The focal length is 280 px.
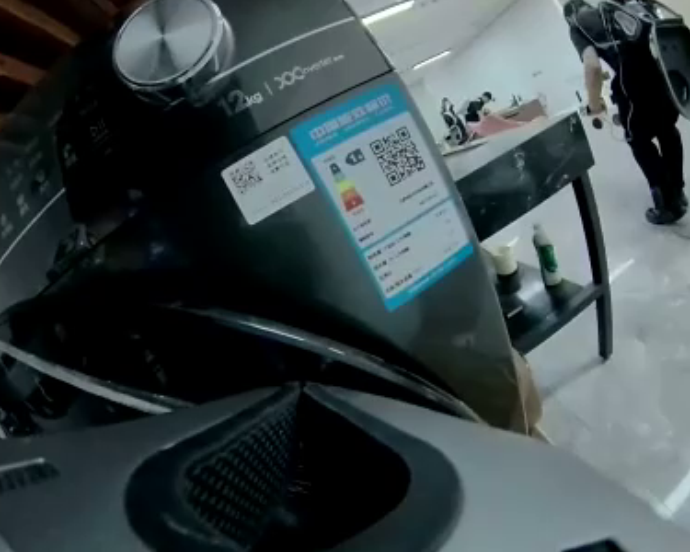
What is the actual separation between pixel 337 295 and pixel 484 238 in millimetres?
567

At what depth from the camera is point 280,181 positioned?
13.0 centimetres

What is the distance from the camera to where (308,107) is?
12.6 cm

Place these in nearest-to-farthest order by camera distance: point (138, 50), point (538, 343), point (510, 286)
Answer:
1. point (138, 50)
2. point (538, 343)
3. point (510, 286)

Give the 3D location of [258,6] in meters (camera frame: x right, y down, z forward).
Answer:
(-0.043, -0.151, 0.109)

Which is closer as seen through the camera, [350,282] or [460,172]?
[350,282]

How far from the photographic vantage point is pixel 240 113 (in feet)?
0.39

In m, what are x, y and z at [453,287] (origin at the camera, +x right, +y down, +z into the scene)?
(0.064, 0.008, 0.162)

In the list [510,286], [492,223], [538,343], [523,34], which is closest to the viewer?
[492,223]

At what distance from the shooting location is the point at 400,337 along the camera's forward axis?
16.0cm

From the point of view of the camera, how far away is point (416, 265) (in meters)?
0.15

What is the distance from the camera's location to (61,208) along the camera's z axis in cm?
11.1

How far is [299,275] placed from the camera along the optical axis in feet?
0.46

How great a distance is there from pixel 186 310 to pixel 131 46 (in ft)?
0.47

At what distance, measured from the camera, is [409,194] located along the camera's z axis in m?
0.14

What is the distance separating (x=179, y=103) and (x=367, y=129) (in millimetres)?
101

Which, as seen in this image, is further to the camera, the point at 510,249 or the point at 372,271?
the point at 510,249

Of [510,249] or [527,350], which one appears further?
[510,249]

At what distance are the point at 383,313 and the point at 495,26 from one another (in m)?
7.20

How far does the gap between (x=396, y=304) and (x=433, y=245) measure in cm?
3.8

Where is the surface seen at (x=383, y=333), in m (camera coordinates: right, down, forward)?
(0.022, 0.033, 0.157)

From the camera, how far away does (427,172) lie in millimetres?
145

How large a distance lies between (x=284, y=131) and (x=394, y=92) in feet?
0.21
